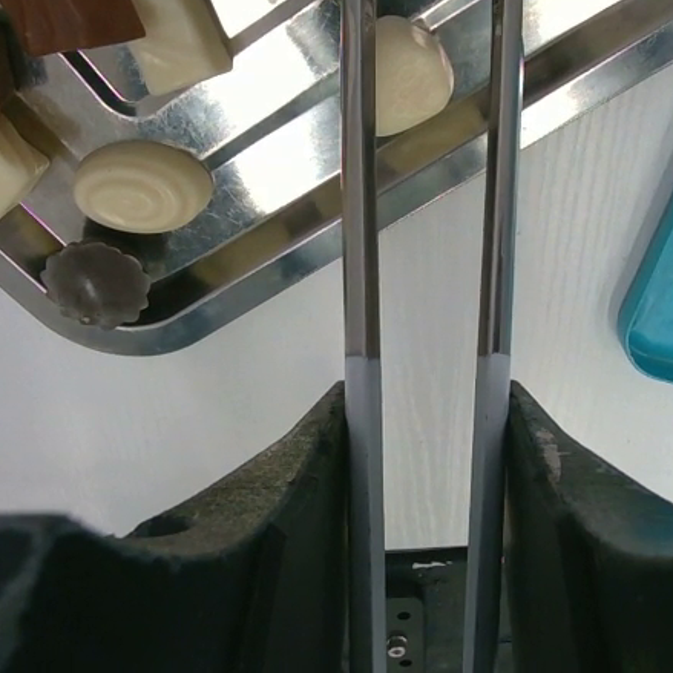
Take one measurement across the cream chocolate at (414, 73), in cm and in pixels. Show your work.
True span ≈ 2.8 cm
Edges: (414, 20), (414, 126)
Span in pixels = 126 - 20 = 106 px
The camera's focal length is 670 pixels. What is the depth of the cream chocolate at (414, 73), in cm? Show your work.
Distance from the camera = focal length × true span / span in pixels = 670 × 2.8 / 106 = 17.7 cm
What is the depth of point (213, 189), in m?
0.205
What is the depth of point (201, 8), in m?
0.170
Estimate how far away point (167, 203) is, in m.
0.193
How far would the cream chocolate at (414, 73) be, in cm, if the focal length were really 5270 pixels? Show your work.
Distance from the camera = focal length × true span / span in pixels = 5270 × 2.8 / 106 = 139.2 cm
